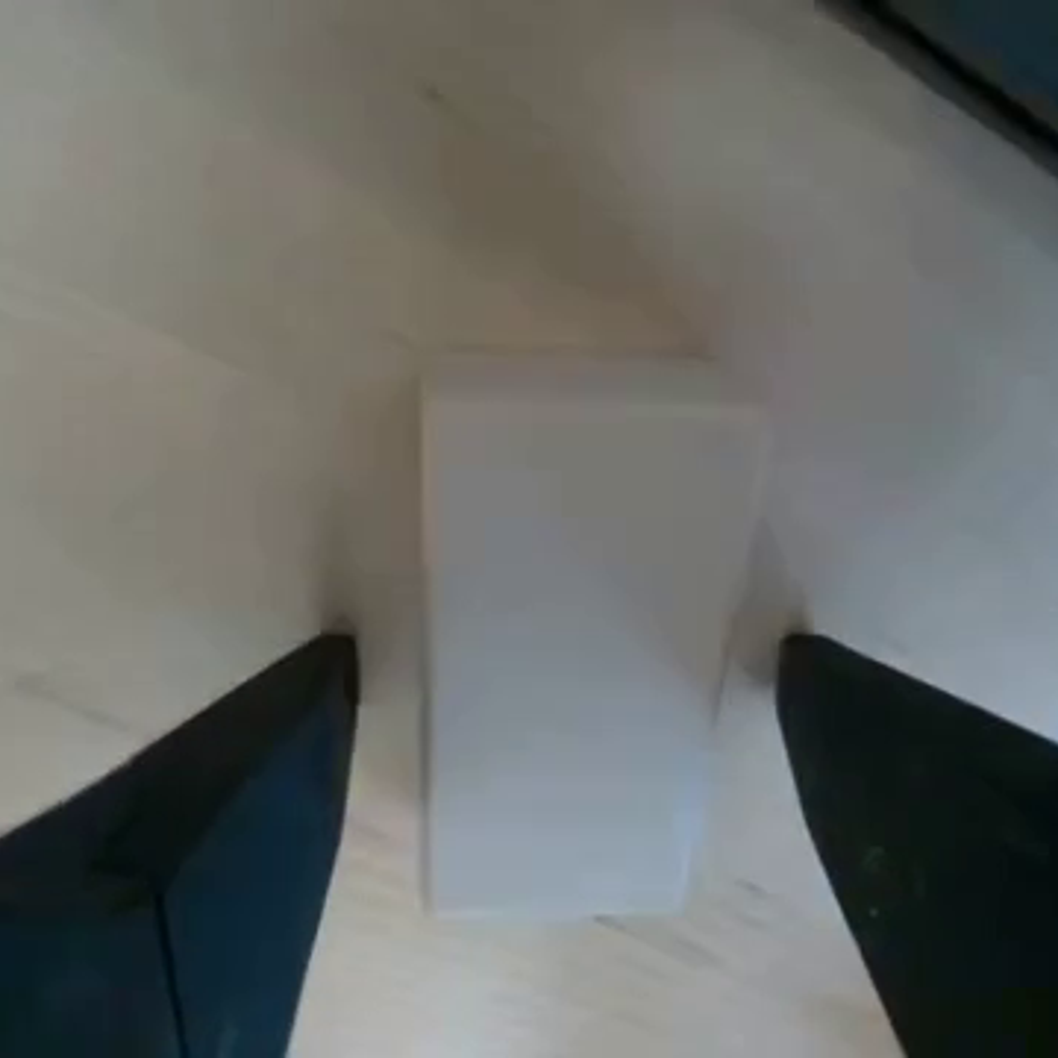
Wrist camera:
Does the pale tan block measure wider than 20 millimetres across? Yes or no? Yes
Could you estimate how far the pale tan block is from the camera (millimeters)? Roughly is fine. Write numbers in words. Ninety-eight millimetres
